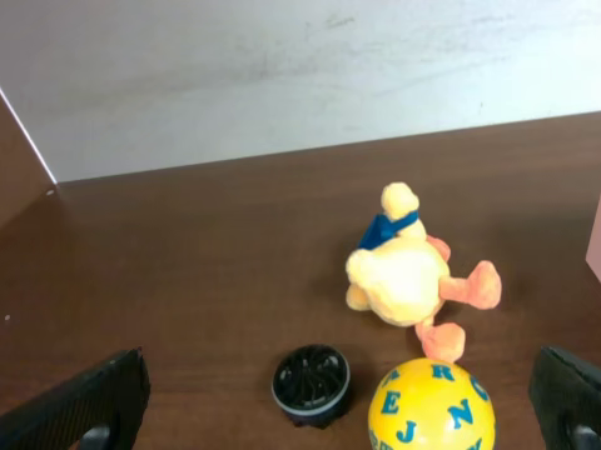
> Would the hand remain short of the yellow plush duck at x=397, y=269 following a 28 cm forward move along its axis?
Nope
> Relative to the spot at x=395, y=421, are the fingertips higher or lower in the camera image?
Higher
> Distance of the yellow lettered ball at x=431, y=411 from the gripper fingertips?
Around 13.5 cm
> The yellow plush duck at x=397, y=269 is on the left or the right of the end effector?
Right
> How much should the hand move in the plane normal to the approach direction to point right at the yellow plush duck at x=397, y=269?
Right: 4.0 cm, down: 8.2 cm
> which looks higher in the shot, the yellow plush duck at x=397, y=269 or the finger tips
The yellow plush duck at x=397, y=269
